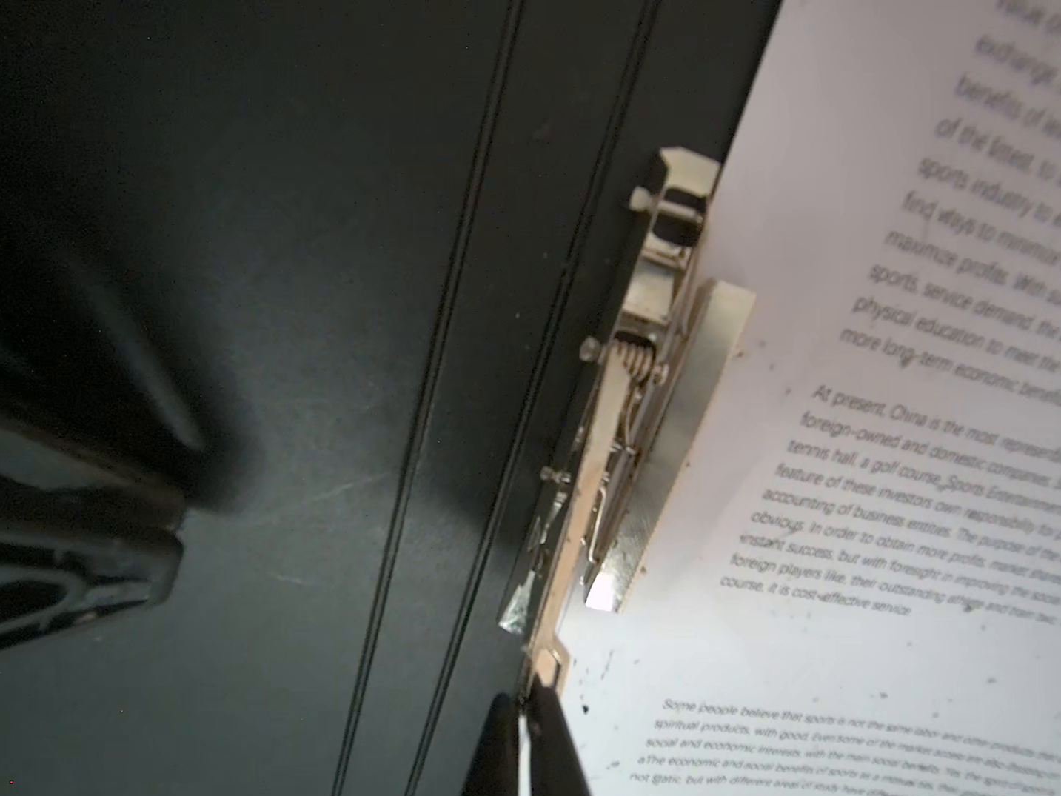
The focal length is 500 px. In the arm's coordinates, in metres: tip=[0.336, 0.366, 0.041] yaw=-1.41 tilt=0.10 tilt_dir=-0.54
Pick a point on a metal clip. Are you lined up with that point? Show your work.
Metal clip: at (652, 400)
Going straight down, the gripper lands at: (511, 625)
Gap right in the image ≈ 0.028 m
Gap up in the image ≈ 0.051 m
Image right, in the arm's axes = (cos(yaw), sin(yaw)) = (cos(-1.41), sin(-1.41)) = (0.160, -0.987)
Image up, in the arm's axes = (-sin(yaw), cos(yaw)) = (0.987, 0.160)
Move = gap right × image right + gap up × image up = 0.028 × (0.160, -0.987) + 0.051 × (0.987, 0.160) = (0.055, -0.019) m
Goal = tip + move = (0.336, 0.366) + (0.055, -0.019) = (0.391, 0.347) m
Distance to move = √(0.055² + (-0.019)²) = 0.058 m
Lined up (within 0.02 m)? 0.058 ≥ 0.02, so no
